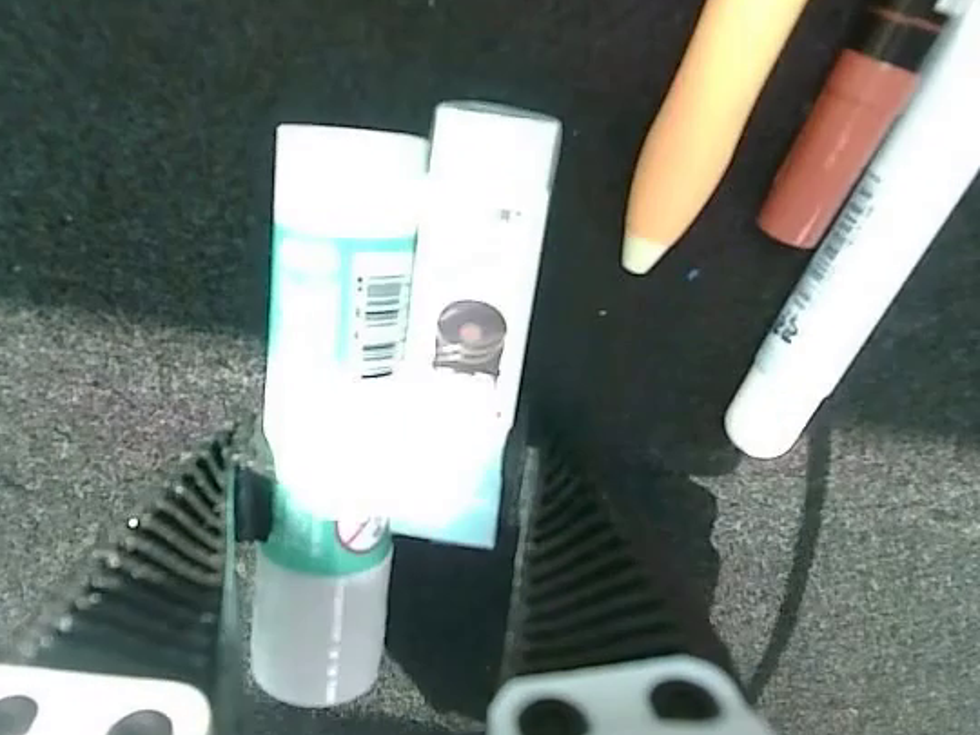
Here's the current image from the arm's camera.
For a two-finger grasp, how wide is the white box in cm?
1.6
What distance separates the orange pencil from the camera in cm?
10.2
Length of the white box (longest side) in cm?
6.4
